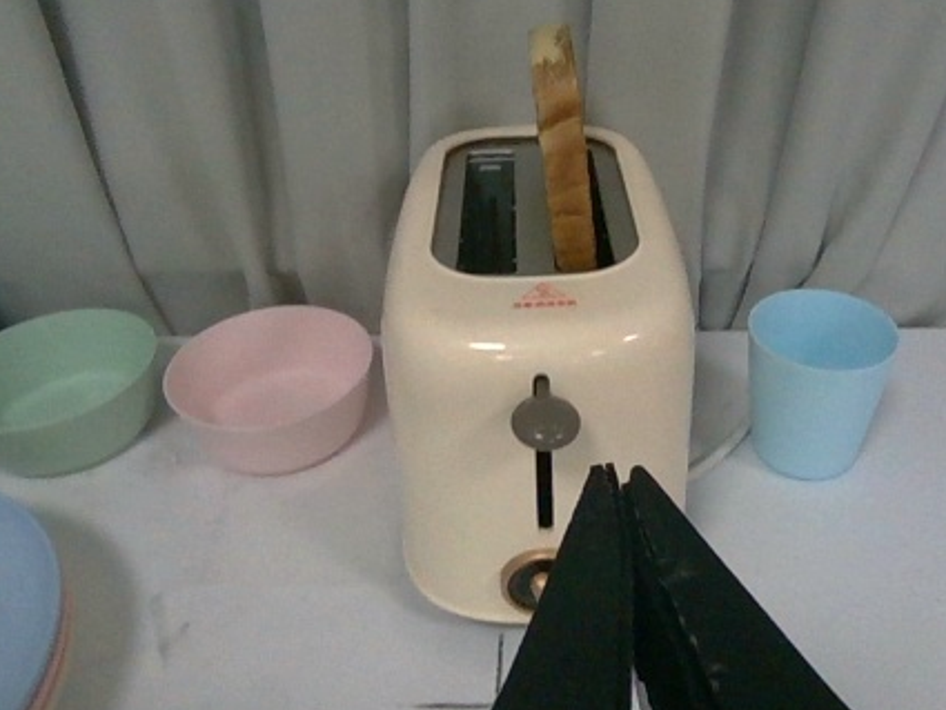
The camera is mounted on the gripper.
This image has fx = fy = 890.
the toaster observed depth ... 32 cm
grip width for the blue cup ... 6 cm
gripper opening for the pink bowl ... 11 cm
